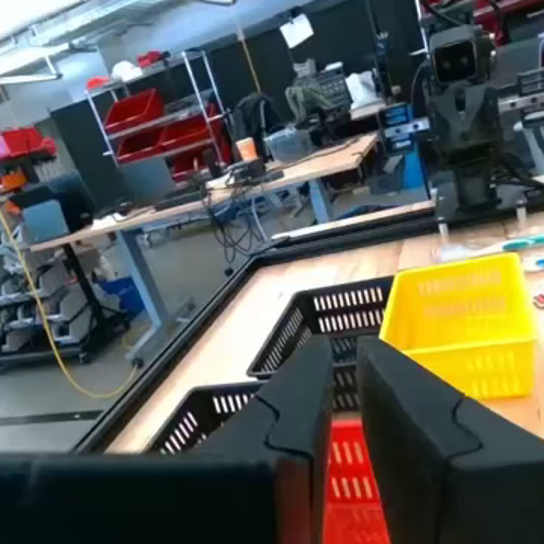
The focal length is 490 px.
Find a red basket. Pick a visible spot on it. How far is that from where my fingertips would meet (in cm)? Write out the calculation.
Where the fingertips would meet: pixel (345, 363), depth ~ 11.0 cm
Red basket: pixel (136, 111), depth ~ 477.5 cm
Forward = object depth - fingertip depth = 477.5 - 11.0 = 466.5 cm
Right of the fingertips ~ -161.2 cm
Down from the fingertips ~ -165.0 cm
Straight-line distance = sqrt(forward**2 + right**2 + down**2) = sqrt(466.5**2 + (-161.2)**2 + (-165.0)**2) = 520.4 cm
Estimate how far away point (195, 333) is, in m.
0.641
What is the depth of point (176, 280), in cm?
393.5
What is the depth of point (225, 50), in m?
4.696
